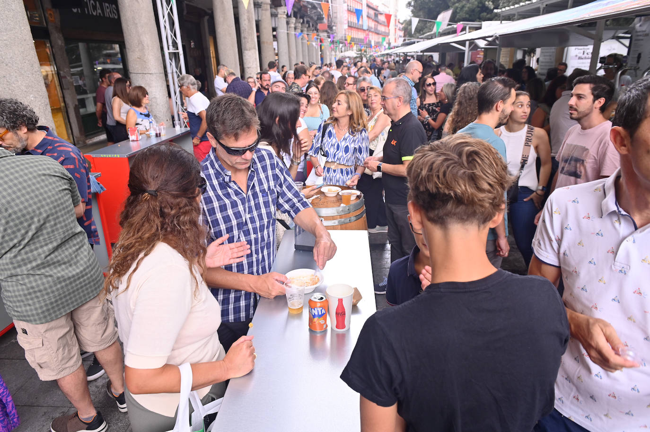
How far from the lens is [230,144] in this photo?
2.14 m

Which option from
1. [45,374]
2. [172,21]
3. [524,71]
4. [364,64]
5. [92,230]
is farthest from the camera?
[364,64]

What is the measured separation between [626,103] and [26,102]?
5.24 meters

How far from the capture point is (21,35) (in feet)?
13.7

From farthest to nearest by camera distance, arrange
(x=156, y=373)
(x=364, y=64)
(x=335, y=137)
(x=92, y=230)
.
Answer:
1. (x=364, y=64)
2. (x=335, y=137)
3. (x=92, y=230)
4. (x=156, y=373)

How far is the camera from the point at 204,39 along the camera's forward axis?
19.3 metres

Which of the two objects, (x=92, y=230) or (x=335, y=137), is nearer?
(x=92, y=230)

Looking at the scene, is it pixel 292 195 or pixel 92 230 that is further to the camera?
pixel 92 230

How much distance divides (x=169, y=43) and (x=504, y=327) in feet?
30.3

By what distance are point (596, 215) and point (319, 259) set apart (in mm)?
1361

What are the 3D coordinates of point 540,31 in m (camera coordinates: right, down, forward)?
(4.76, -4.07, 8.51)

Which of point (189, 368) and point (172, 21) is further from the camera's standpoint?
point (172, 21)

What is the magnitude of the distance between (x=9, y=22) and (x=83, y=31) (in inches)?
308

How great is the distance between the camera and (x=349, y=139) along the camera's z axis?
459 cm

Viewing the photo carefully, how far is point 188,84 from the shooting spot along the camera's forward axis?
21.3 ft

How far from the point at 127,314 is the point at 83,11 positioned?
12.2 meters

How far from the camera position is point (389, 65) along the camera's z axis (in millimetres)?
20109

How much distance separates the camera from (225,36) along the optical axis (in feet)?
42.7

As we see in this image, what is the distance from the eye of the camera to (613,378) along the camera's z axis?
131 cm

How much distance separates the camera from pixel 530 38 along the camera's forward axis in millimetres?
9477

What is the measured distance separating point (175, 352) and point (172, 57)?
864 cm

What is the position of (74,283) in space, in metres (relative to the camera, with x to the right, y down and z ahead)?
(-1.51, 0.41, 2.32)

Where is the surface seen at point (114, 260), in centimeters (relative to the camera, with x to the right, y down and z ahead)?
(-77, 16, 142)
